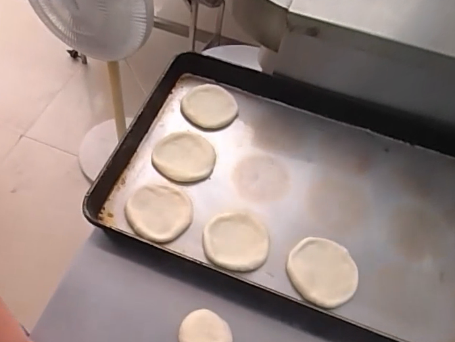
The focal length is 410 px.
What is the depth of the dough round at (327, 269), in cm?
61.3
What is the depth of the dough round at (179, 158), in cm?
71.6
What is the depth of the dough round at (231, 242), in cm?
63.3
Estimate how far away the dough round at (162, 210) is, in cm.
65.0
